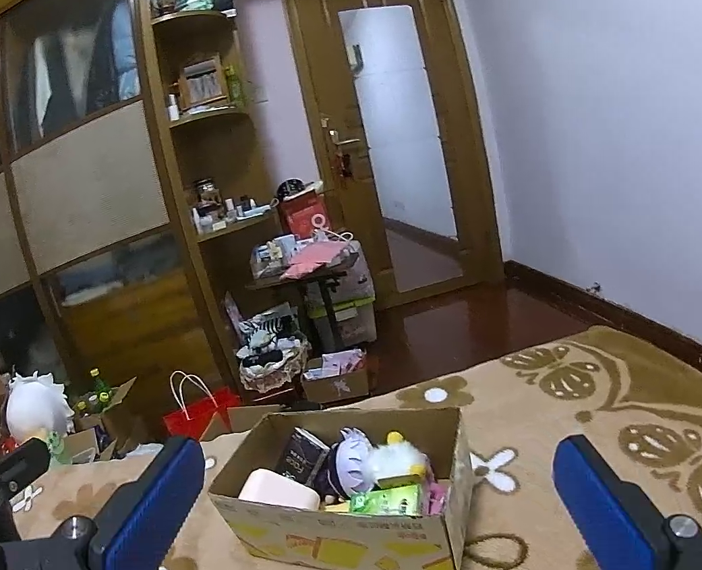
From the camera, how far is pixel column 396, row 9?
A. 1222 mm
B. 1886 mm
B
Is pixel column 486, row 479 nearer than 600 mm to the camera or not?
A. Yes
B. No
A
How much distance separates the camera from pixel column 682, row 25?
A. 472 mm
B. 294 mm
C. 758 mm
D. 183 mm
C
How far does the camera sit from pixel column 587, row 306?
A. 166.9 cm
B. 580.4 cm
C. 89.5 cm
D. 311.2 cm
A
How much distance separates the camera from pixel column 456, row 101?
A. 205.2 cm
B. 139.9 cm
A
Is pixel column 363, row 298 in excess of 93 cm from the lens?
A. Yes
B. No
A
